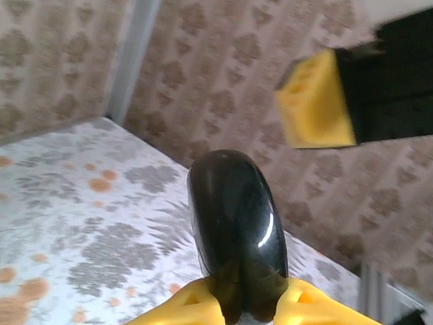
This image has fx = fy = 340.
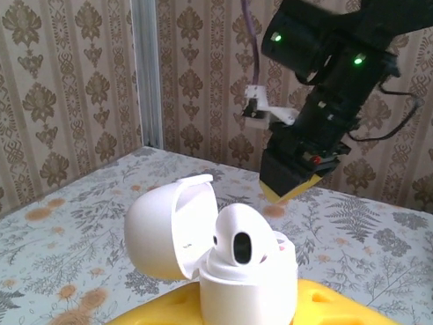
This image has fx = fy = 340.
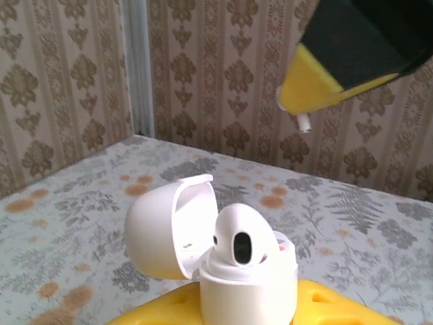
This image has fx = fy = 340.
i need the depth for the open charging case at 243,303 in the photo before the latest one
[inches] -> ~2.5 inches
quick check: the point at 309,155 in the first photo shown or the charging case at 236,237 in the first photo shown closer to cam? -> the charging case at 236,237 in the first photo shown
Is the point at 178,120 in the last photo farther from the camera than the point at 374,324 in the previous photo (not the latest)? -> yes
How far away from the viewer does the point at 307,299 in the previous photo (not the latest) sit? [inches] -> ~2.9 inches
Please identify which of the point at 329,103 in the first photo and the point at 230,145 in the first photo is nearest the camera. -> the point at 329,103 in the first photo
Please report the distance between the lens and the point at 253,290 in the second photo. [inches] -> ~2.4 inches
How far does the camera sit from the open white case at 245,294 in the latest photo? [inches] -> ~2.4 inches
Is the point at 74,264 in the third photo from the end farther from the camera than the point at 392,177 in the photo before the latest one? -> no
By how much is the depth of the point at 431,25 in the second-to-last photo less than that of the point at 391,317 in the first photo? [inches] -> 13.9 inches
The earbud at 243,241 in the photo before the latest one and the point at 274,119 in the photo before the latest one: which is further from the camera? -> the point at 274,119 in the photo before the latest one
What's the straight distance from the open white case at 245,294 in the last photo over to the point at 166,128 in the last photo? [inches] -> ~33.5 inches
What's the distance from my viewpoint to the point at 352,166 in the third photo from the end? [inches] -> ~28.2 inches
